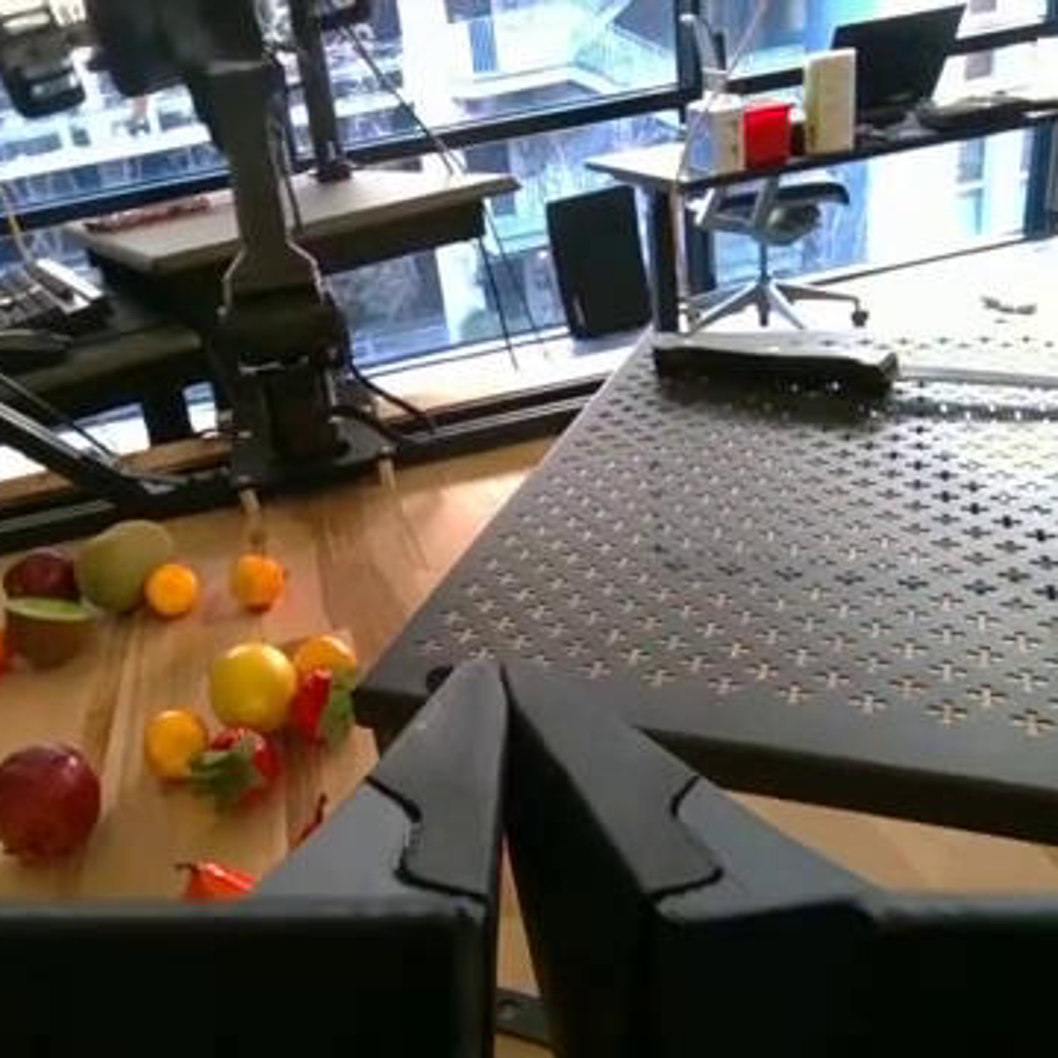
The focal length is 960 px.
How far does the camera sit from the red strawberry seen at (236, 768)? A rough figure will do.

About 417 millimeters from the camera.

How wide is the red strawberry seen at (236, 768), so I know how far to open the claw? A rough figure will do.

I'd put it at 31 millimeters.

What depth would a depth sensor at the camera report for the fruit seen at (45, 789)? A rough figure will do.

It's roughly 399 millimeters from the lens.

